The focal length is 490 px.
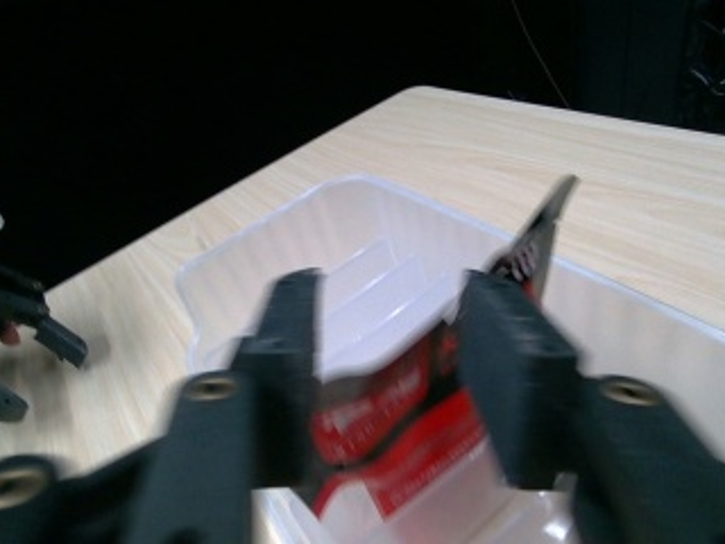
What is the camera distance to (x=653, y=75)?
1.205 m

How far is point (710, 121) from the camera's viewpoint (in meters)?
1.333

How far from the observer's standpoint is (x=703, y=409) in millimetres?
169

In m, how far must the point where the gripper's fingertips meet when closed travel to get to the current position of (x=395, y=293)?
0.207

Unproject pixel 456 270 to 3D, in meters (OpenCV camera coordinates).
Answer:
(0.050, -0.001, 0.267)

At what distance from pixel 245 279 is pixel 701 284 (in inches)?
10.28

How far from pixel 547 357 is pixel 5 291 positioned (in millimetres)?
398

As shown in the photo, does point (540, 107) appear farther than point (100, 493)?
Yes

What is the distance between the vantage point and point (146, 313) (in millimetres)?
404

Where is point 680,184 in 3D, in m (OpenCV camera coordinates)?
(0.226, -0.062, 0.358)

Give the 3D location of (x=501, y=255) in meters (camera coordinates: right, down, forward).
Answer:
(0.042, -0.005, 0.151)

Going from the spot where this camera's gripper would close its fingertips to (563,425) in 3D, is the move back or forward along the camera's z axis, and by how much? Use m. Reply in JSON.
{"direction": "back", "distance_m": 0.039}

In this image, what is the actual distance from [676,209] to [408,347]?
0.286 meters

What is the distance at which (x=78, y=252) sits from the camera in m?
1.004

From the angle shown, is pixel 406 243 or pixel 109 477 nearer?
pixel 109 477

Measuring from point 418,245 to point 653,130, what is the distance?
0.273 m

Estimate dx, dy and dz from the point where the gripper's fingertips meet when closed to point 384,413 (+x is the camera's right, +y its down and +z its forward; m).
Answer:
(0.002, 0.036, 0.037)

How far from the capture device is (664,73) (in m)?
1.182

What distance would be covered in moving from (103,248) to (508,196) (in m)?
0.919

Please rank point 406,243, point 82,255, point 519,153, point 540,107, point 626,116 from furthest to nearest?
point 626,116
point 82,255
point 540,107
point 519,153
point 406,243

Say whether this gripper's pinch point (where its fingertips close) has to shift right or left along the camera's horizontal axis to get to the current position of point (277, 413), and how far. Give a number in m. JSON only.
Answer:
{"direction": "left", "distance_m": 0.017}

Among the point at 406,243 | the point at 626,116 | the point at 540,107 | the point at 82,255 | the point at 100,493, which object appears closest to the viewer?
the point at 100,493

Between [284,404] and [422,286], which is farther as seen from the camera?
[422,286]

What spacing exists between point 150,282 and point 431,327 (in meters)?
0.361

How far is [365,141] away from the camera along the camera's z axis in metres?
0.553

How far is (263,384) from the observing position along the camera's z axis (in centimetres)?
7.3

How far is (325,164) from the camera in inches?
21.13
